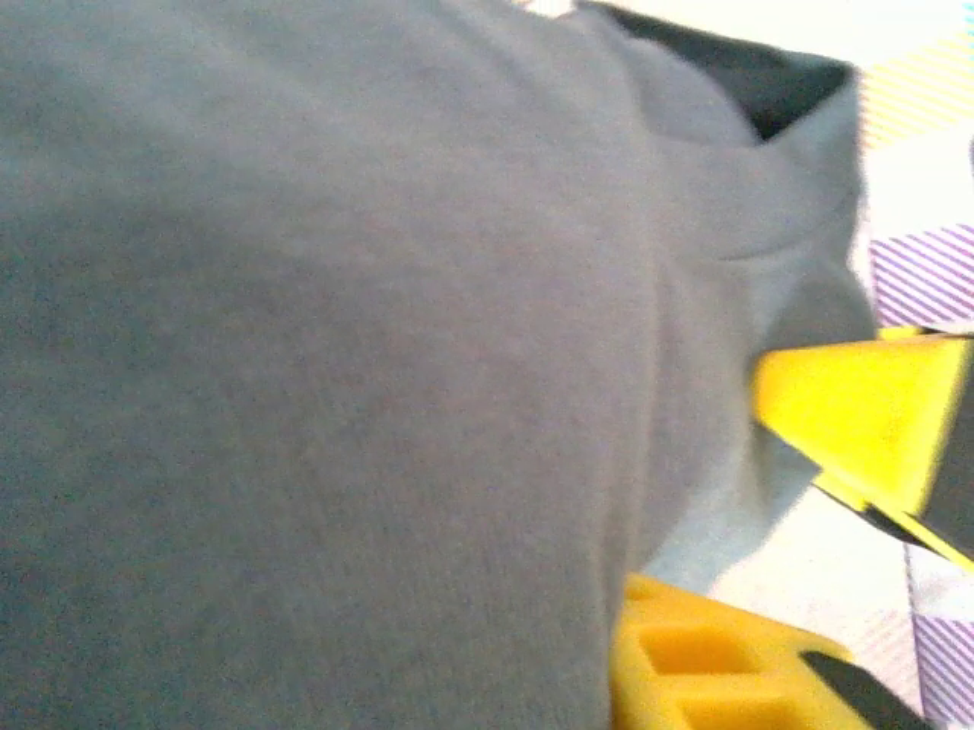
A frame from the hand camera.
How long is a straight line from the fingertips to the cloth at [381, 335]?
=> around 51 mm
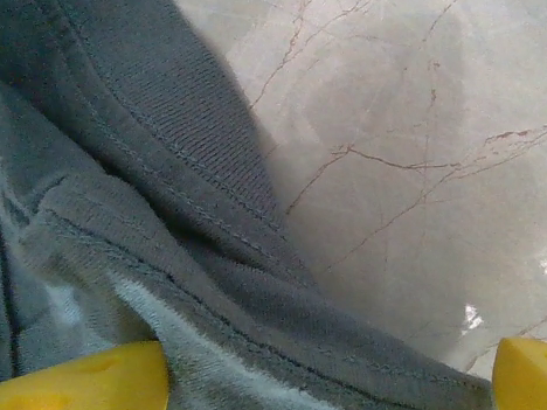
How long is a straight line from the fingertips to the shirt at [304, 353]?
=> around 9 mm
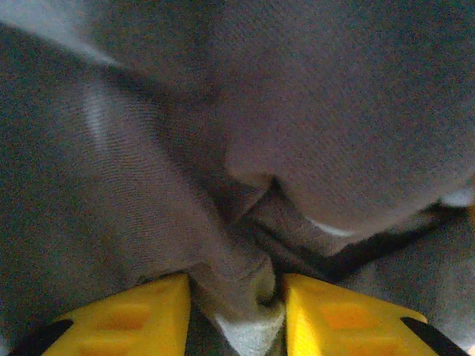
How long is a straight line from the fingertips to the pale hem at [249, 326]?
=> around 14 mm
